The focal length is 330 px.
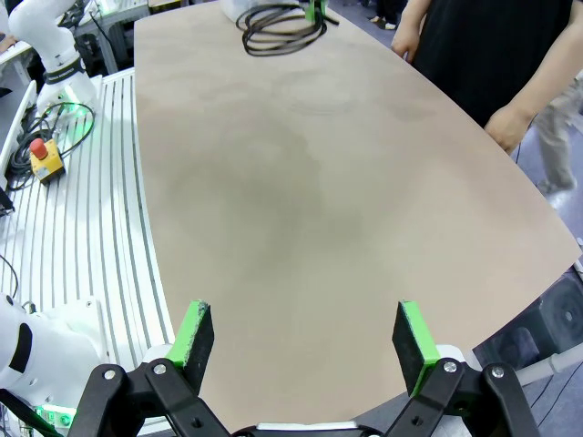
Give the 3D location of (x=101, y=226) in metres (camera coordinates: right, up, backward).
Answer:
(-0.375, 0.001, -0.577)

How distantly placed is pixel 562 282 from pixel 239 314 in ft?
3.654

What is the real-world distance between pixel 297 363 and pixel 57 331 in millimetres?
347

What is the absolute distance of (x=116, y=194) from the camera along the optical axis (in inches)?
24.47

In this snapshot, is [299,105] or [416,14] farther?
[416,14]

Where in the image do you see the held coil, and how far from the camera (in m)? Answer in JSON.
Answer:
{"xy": [278, 30], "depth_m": 0.753}

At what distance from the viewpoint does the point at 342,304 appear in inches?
13.85

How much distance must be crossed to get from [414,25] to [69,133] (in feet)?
3.280

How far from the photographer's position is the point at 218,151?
1.582 ft

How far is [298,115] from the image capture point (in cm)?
53.5

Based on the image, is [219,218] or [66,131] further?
[66,131]

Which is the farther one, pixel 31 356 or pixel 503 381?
pixel 31 356

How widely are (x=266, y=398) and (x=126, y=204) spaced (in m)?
0.489

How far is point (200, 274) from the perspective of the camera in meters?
0.369

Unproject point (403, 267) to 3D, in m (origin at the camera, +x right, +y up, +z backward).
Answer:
(0.133, -0.048, -0.379)

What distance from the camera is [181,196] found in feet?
1.418

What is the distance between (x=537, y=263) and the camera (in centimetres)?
38.0

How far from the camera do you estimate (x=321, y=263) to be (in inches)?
14.94
